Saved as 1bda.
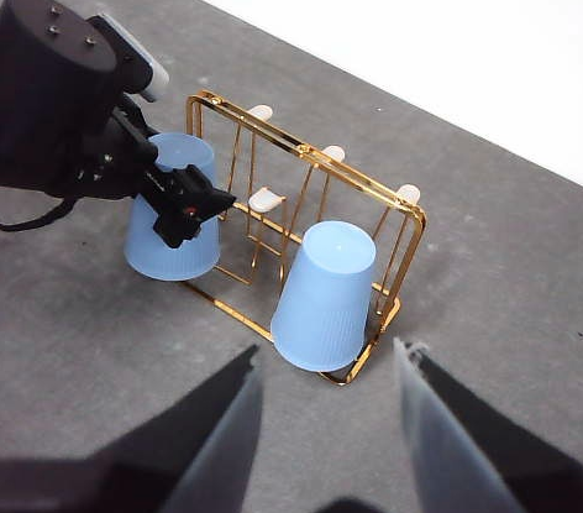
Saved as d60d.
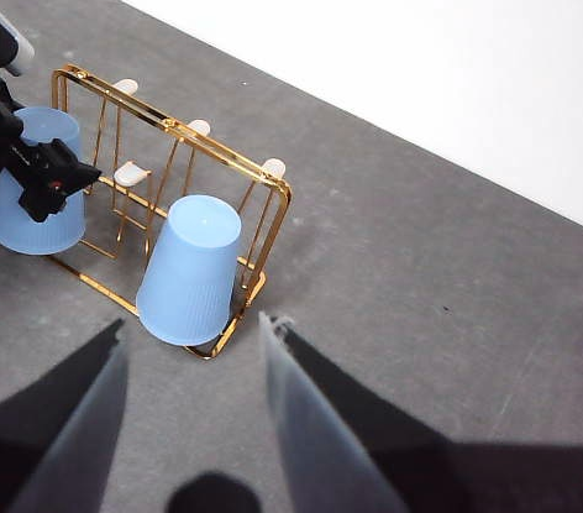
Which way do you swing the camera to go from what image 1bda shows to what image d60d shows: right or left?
Right.

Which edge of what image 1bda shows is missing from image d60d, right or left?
Left.

